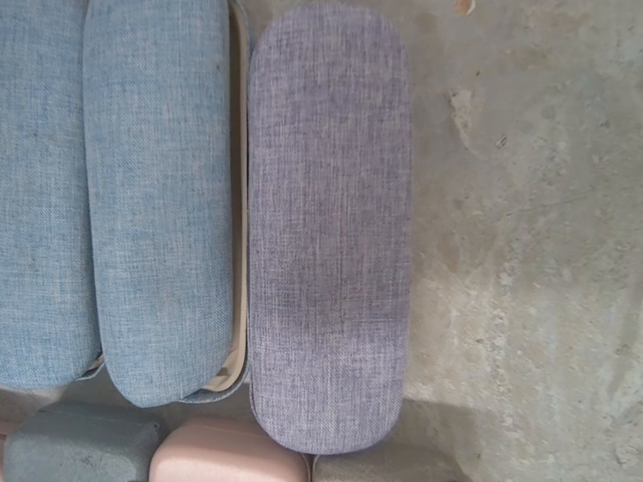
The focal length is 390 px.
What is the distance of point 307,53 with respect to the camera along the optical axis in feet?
0.465

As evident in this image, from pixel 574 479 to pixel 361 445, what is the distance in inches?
3.96

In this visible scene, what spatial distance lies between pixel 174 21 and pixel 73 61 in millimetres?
42

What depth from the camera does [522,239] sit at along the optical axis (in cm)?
17.2

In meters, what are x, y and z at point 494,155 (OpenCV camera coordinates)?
(0.071, -0.032, 0.171)

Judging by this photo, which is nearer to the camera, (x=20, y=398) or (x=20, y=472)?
(x=20, y=472)

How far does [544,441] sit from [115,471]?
0.616 feet

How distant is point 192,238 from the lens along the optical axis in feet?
0.479

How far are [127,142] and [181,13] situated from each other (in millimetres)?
48

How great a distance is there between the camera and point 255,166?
0.476ft

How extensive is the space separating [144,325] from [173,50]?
9.7 cm

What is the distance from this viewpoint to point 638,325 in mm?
171

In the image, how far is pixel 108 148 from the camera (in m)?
0.146

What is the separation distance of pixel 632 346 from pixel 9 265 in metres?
0.260

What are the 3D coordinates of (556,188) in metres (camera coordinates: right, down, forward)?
(0.095, -0.019, 0.171)

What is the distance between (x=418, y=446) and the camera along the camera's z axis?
0.178 metres

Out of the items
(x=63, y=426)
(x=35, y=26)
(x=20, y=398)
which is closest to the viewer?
(x=35, y=26)

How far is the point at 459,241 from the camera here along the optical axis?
0.174 meters

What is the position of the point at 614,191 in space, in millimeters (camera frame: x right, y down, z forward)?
(117, -18, 169)

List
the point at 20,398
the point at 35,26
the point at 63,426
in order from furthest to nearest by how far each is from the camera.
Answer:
1. the point at 20,398
2. the point at 63,426
3. the point at 35,26

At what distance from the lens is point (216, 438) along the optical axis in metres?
0.166

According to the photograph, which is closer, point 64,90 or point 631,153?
point 64,90

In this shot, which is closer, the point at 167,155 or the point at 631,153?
the point at 167,155
